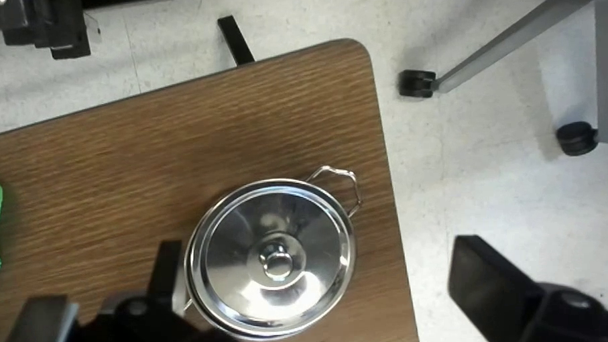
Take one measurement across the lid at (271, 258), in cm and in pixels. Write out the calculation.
True size ≈ 9.6 cm
Edge pixels: (199, 222), (343, 294)
Apparent size = √((343 - 199)² + (294 - 222)²) = 161 px
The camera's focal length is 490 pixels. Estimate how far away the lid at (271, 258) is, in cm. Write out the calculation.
Distance from the camera = focal length × true size / apparent size = 490 × 9.6 / 161 = 29.2 cm
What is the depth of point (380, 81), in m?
0.97
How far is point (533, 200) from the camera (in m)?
1.05
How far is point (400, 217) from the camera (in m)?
1.04
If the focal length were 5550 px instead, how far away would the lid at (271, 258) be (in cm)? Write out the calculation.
Distance from the camera = focal length × true size / apparent size = 5550 × 9.6 / 161 = 330.9 cm
